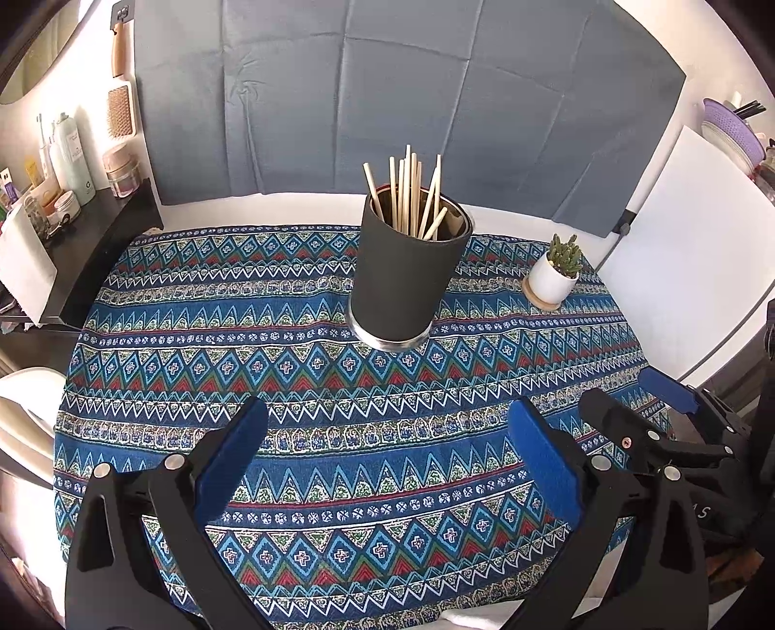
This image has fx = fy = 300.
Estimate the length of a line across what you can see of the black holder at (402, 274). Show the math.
Real size ≈ 9.7 cm
Edge pixels: (356, 263), (449, 279)
Size in pixels = sqrt((449 - 356)^2 + (279 - 263)^2) = 94 px
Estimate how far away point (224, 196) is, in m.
0.51
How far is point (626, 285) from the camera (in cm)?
70.4
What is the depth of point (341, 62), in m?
0.34
